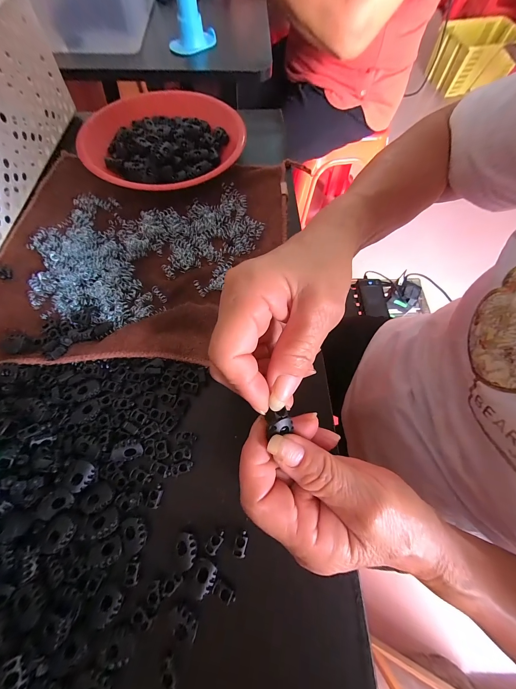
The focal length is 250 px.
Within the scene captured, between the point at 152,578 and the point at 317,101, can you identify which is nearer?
the point at 152,578

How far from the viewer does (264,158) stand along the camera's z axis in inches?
15.22

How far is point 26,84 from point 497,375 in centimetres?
54.4

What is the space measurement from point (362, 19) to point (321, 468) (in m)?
0.84

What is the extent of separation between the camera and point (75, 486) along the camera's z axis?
0.18 metres

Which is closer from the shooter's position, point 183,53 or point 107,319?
point 107,319

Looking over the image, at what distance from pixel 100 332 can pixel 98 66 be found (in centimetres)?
50.7

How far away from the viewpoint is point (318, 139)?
2.460 feet

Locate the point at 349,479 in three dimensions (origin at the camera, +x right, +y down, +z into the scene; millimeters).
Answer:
(48, 71, 133)

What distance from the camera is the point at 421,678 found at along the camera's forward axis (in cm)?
55.8

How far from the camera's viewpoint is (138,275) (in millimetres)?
255

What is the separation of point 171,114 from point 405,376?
463mm

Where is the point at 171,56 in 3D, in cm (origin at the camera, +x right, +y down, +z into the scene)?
(-14.9, -49.7, 43.8)

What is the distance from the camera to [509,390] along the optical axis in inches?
7.35

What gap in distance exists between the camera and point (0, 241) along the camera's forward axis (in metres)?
0.26

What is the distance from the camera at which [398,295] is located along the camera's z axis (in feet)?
2.34

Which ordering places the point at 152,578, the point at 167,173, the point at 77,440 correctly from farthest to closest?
the point at 167,173 → the point at 77,440 → the point at 152,578

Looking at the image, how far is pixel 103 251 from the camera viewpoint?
26.0cm

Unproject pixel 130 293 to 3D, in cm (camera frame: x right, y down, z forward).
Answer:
(-12.4, -4.9, 24.6)

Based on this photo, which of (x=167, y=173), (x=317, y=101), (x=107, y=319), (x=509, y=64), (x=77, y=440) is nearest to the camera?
(x=77, y=440)

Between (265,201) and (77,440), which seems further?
(265,201)

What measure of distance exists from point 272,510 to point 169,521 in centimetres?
9.4

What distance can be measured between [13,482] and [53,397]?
0.06 meters
